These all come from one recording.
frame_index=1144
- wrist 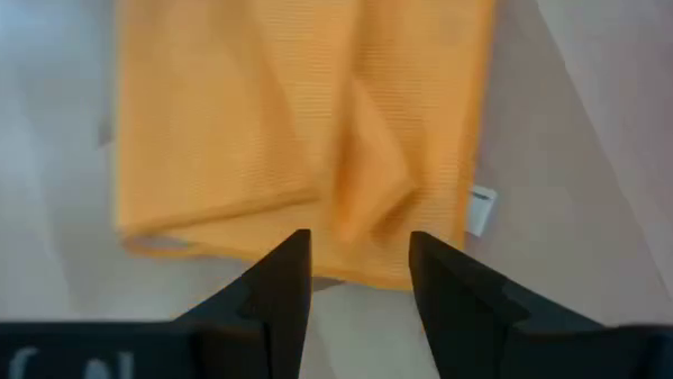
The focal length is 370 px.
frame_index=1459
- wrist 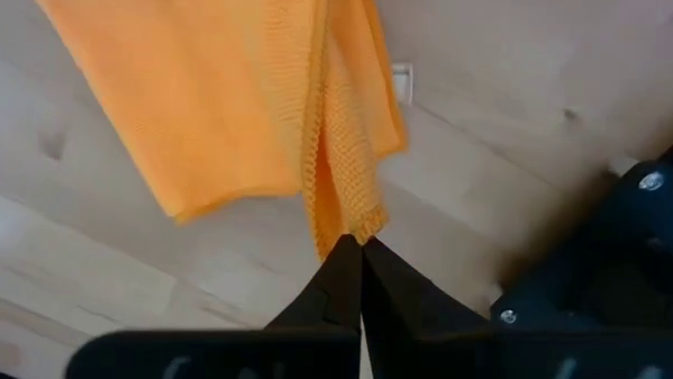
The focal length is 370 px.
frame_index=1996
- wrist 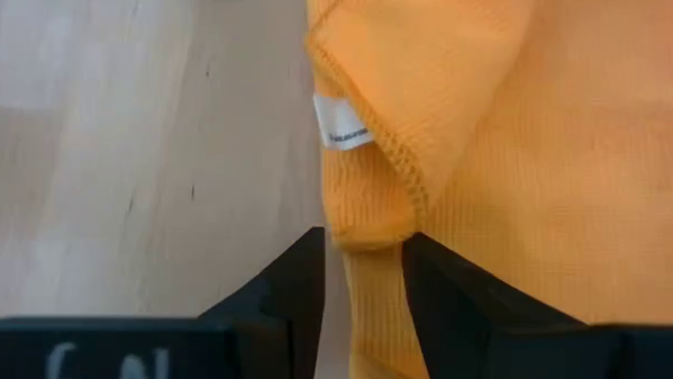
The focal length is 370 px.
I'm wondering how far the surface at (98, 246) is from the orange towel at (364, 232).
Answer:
roughly 101 mm
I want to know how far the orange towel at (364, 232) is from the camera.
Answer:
roughly 104 mm
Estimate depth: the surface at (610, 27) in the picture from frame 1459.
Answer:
roughly 181 mm
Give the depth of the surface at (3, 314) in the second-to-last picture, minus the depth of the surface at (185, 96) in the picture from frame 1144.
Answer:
111 mm
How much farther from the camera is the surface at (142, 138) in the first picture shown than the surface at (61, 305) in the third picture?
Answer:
45 mm
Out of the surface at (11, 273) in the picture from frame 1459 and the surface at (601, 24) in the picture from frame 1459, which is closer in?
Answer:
the surface at (601, 24) in the picture from frame 1459
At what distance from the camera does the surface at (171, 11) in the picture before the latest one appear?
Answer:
roughly 186 mm
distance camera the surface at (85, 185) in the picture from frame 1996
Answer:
roughly 138 mm
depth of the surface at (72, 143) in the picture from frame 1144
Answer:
roughly 212 mm
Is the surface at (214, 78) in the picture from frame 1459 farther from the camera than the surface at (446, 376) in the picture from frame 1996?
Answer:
yes
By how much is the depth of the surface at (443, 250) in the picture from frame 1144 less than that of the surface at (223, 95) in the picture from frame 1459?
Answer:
108 mm
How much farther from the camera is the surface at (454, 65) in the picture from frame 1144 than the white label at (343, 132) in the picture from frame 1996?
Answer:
48 mm
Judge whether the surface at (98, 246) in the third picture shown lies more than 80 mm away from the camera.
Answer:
yes
